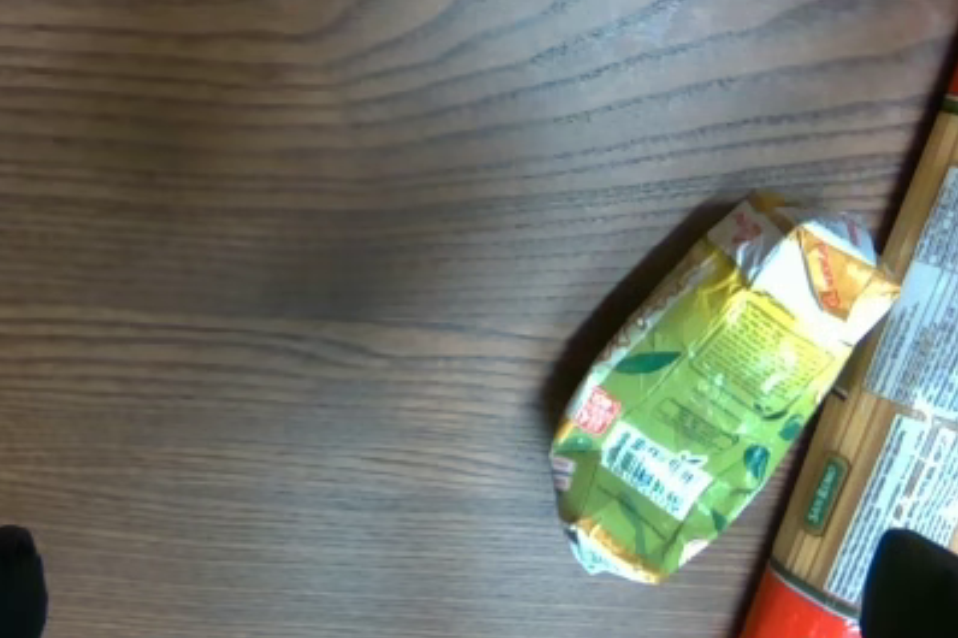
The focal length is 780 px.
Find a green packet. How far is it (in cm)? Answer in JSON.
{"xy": [713, 374], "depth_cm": 24.4}
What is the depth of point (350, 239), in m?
0.276
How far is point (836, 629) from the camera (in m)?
0.294
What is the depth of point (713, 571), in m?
0.323
